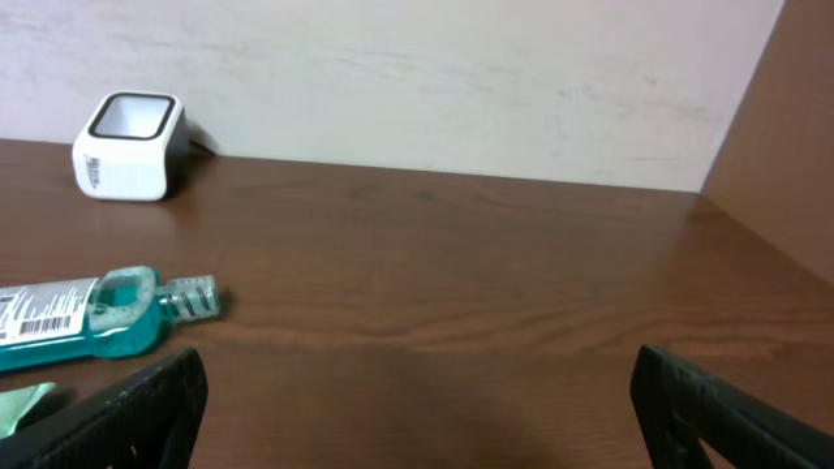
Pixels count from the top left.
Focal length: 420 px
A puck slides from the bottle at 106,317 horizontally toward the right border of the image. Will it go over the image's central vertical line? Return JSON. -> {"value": "yes"}
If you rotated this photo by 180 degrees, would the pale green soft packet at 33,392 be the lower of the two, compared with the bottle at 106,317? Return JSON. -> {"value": "no"}
